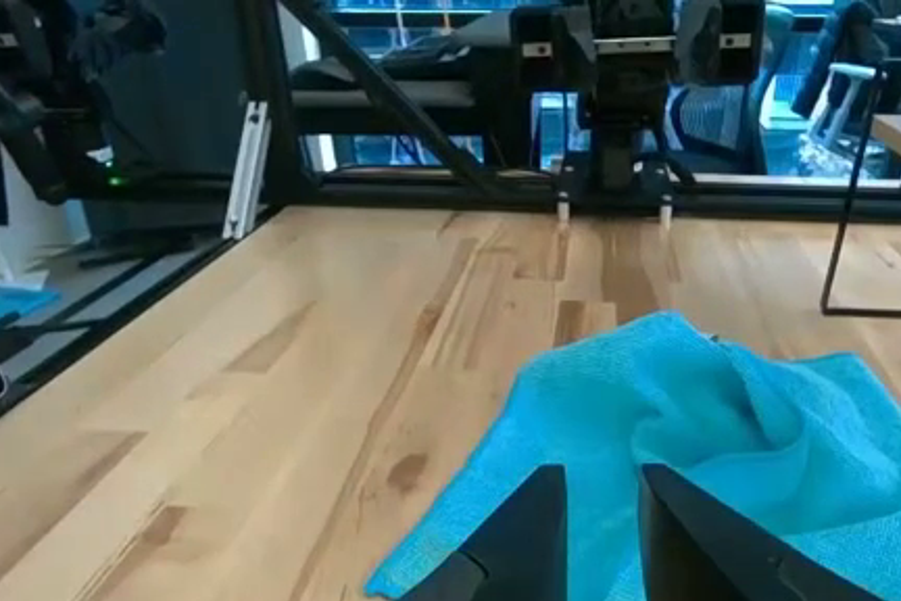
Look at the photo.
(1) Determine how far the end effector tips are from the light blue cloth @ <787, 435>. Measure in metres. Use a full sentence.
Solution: The light blue cloth @ <787, 435> lies roughly 0.225 metres from the fingertips.
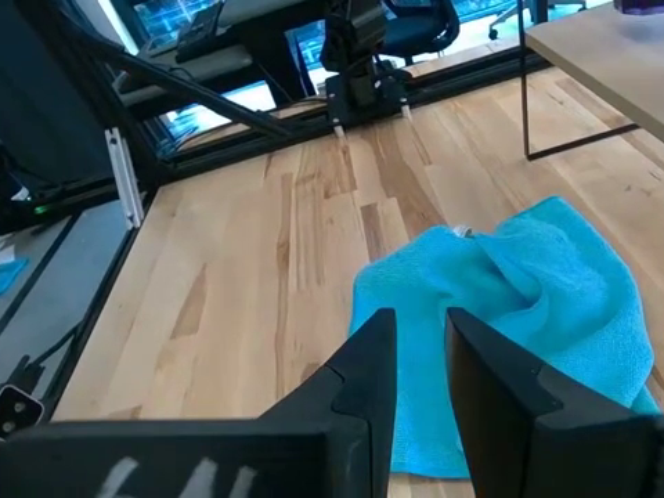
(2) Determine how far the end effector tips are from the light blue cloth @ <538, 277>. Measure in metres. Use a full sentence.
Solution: The light blue cloth @ <538, 277> lies roughly 0.238 metres from the fingertips.
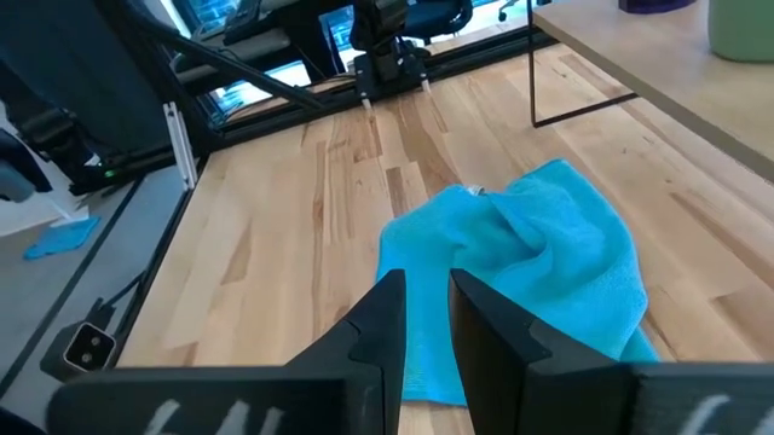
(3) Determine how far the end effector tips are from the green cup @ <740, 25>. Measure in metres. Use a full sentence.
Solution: The green cup @ <740, 25> lies roughly 0.274 metres from the fingertips.
